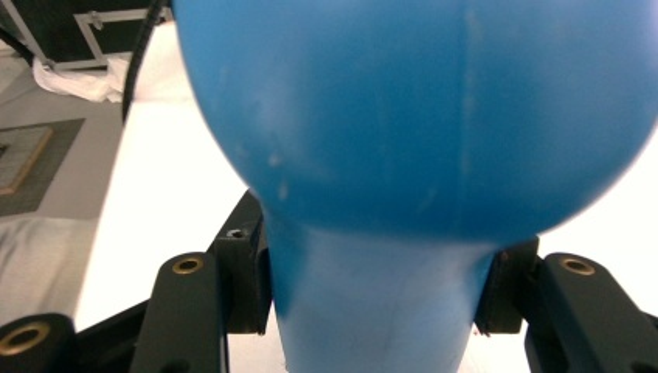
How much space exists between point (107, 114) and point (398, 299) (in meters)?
1.87

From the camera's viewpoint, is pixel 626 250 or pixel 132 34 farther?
pixel 132 34

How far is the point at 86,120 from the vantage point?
1527 millimetres

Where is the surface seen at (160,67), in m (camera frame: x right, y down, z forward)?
(-0.226, -0.159, 0.451)

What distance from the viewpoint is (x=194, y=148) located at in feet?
1.04

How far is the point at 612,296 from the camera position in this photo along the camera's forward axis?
60mm

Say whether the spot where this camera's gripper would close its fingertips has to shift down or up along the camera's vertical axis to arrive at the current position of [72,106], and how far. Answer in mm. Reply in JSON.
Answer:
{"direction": "up", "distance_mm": 391}

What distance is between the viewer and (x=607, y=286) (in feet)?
0.20

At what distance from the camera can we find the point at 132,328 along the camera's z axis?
0.214 feet

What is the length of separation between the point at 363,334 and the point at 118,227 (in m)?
0.24

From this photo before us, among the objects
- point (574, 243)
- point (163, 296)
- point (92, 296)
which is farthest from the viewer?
point (574, 243)

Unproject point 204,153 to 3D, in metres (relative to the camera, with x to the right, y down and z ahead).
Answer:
(-0.115, -0.030, 0.312)

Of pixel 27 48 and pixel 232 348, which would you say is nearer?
pixel 232 348

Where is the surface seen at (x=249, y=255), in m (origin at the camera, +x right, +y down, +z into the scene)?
(-0.017, 0.015, 0.072)

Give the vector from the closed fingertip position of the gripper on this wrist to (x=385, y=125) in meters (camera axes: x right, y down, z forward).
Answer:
(-0.002, -0.014, -0.073)

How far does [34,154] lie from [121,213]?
1462mm

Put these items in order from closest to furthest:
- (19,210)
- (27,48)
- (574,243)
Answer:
(574,243), (19,210), (27,48)

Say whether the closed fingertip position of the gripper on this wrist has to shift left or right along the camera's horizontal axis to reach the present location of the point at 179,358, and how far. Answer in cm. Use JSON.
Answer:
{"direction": "left", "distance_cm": 3.0}

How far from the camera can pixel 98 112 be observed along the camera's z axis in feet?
5.18

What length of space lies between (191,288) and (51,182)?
152.8cm

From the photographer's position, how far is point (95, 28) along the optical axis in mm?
1578

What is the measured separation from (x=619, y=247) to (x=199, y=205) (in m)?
0.30

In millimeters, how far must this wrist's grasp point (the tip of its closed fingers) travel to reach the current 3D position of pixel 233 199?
176

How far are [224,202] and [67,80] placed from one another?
192.2cm

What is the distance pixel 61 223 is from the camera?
16.96 inches

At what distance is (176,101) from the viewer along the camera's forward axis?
38.3cm
